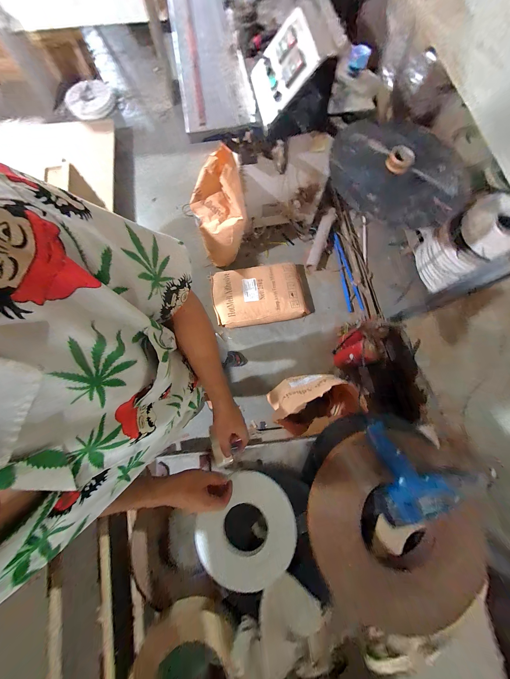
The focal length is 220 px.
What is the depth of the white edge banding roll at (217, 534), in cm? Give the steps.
Edge pixels: (245, 470), (245, 594)
Real size ≈ 31.1 cm
Apparent size = 594 - 470 = 124 px
Distance = focal length · real size / apparent size = 220 · 31.1 / 124 = 55.2 cm
